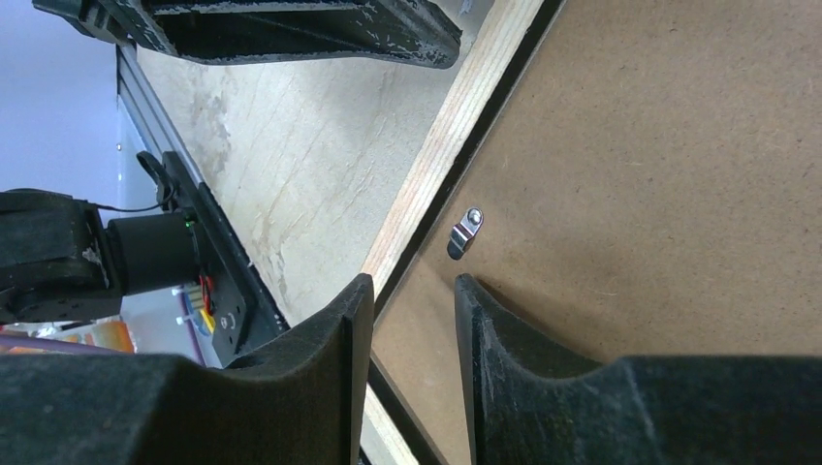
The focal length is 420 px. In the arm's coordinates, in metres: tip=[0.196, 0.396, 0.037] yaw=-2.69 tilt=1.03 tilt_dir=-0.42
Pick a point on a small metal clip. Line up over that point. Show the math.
Small metal clip: at (466, 228)
Spot straight below the gripper: (444, 274)
Gap right in the picture ≈ 0.011 m
Gap up in the picture ≈ 0.019 m
Picture right, in the arm's axes = (cos(yaw), sin(yaw)) = (cos(-2.69), sin(-2.69)) = (-0.900, -0.436)
Picture up, in the arm's axes = (-sin(yaw), cos(yaw)) = (0.436, -0.900)
Move = gap right · picture right + gap up · picture up = 0.011 · (-0.900, -0.436) + 0.019 · (0.436, -0.900) = (-0.002, -0.022) m
Goal = tip + move = (0.196, 0.396) + (-0.002, -0.022) = (0.194, 0.374) m
Distance to move = √((-0.002)² + (-0.022)²) = 0.022 m
Lined up already (within 0.02 m)? 0.022 ≥ 0.02, so no
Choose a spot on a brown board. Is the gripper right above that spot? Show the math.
Brown board: at (643, 179)
Spot straight below the gripper: (444, 274)
Gap right in the picture ≈ 0.067 m
Gap up in the picture ≈ 0.037 m
Picture right, in the arm's axes = (cos(yaw), sin(yaw)) = (cos(-2.69), sin(-2.69)) = (-0.900, -0.436)
Picture up, in the arm's axes = (-sin(yaw), cos(yaw)) = (0.436, -0.900)
Move = gap right · picture right + gap up · picture up = 0.067 · (-0.900, -0.436) + 0.037 · (0.436, -0.900) = (-0.044, -0.063) m
Goal = tip + move = (0.196, 0.396) + (-0.044, -0.063) = (0.152, 0.333) m
Distance to move = √((-0.044)² + (-0.063)²) = 0.077 m
Lined up (within 0.02 m)? 0.077 ≥ 0.02, so no
